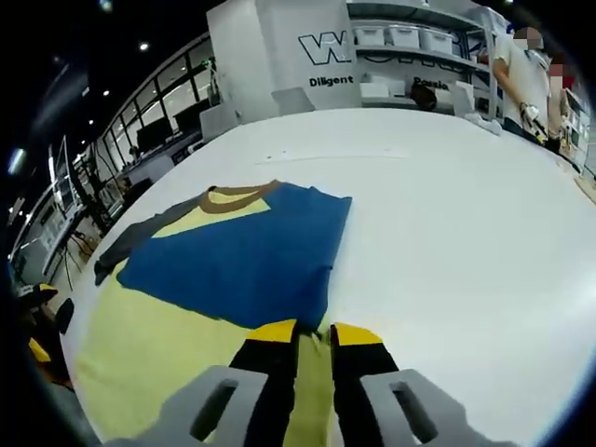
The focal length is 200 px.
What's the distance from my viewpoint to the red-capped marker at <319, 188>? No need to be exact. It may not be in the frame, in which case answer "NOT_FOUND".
NOT_FOUND
